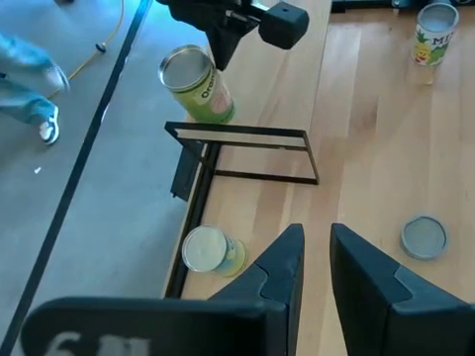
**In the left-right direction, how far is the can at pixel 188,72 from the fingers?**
Left: 13.2 cm.

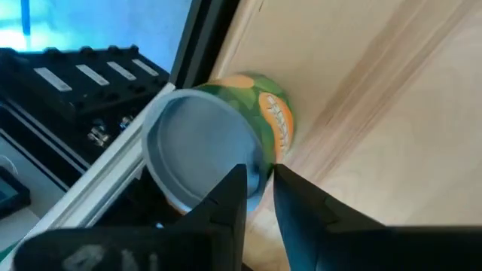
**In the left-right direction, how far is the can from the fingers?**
Left: 2.1 cm.

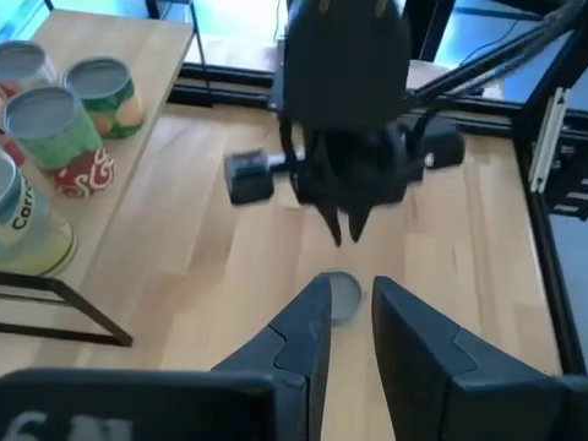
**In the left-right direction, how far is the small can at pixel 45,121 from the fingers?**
Left: 23.9 cm.

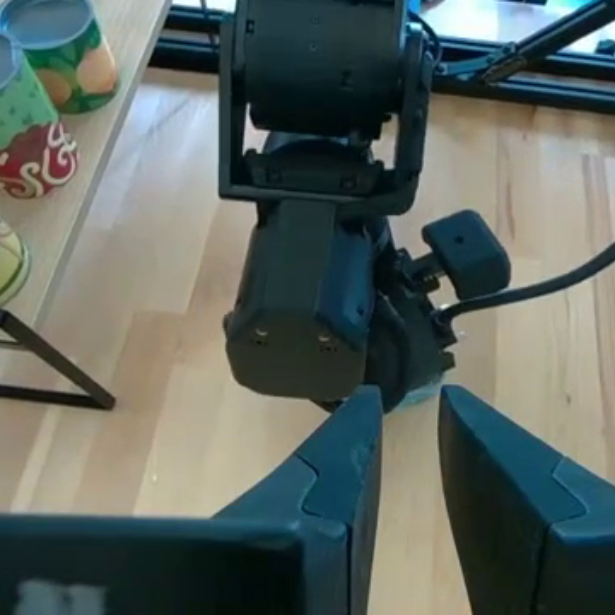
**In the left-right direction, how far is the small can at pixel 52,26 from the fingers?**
Left: 21.9 cm.

